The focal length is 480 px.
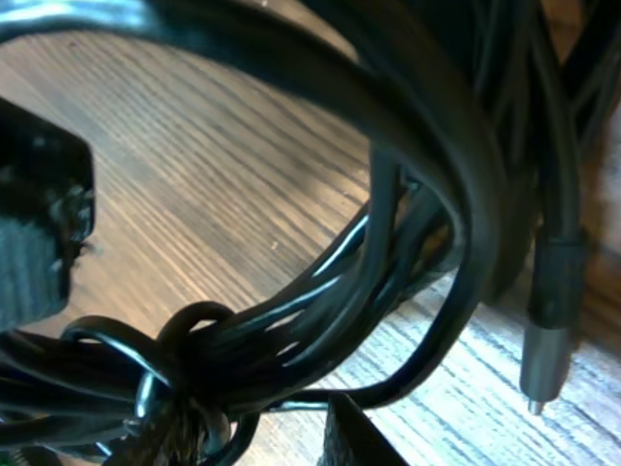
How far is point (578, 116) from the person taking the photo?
3.29 inches

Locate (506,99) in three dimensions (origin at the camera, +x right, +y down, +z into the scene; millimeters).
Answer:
(30, -21, 78)

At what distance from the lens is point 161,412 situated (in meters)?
0.078

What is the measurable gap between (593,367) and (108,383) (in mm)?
93

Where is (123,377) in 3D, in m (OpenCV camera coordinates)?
(-0.036, 0.028, 0.089)

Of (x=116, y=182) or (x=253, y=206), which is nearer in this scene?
(x=253, y=206)

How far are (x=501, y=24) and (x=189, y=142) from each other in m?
0.103

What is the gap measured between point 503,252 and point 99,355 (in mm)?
78

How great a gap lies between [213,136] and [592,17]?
99 millimetres

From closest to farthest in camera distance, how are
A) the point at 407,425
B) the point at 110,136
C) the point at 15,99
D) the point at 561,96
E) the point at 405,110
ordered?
the point at 405,110, the point at 561,96, the point at 407,425, the point at 110,136, the point at 15,99

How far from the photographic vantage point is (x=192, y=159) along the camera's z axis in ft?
0.505

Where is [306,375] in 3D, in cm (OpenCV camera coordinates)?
(-0.1, 2.8, 9.5)

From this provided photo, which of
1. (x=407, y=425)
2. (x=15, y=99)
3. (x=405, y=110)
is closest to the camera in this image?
(x=405, y=110)

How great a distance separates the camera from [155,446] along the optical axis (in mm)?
66

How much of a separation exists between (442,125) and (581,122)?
0.124ft

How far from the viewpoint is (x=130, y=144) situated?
6.87 inches

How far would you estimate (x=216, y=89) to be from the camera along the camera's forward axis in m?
0.139

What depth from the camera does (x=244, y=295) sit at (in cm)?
15.6

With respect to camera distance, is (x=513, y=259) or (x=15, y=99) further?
(x=15, y=99)

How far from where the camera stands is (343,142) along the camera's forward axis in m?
0.118

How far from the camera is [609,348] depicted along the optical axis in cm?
9.4

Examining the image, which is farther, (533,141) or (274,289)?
(274,289)

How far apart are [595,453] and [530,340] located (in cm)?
2.8
